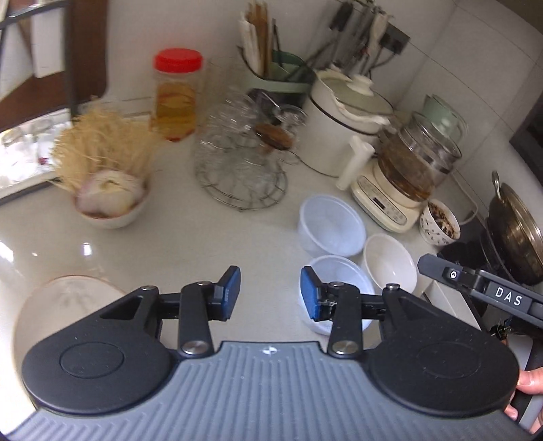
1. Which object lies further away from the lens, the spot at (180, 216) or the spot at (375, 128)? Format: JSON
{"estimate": "spot at (375, 128)"}
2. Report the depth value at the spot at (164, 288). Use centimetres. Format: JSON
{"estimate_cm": 29.3}
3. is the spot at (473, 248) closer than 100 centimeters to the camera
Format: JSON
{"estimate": true}
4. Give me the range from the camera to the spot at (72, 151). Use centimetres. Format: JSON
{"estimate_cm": 23.9}
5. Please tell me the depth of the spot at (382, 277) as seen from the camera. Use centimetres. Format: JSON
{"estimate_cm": 41.3}
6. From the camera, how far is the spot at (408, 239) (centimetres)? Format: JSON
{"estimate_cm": 51.0}
